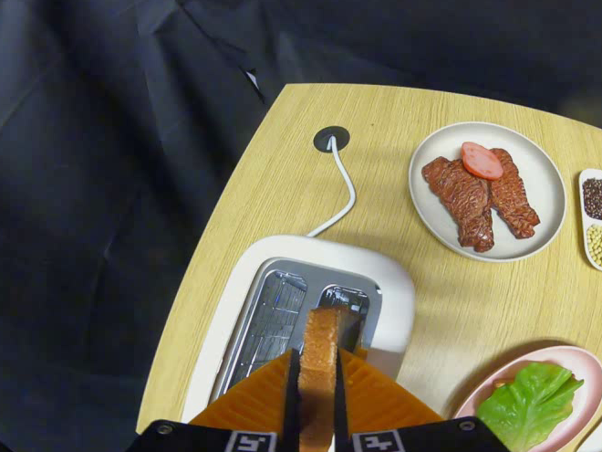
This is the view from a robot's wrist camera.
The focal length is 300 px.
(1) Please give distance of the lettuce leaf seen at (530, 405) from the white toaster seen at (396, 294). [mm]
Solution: 242
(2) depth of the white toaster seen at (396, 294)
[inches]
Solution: 6.3
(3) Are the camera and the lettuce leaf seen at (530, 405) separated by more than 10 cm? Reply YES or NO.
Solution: YES
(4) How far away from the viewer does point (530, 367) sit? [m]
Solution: 0.206
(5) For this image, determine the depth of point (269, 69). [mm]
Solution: 723
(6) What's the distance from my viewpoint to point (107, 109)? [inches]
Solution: 21.5
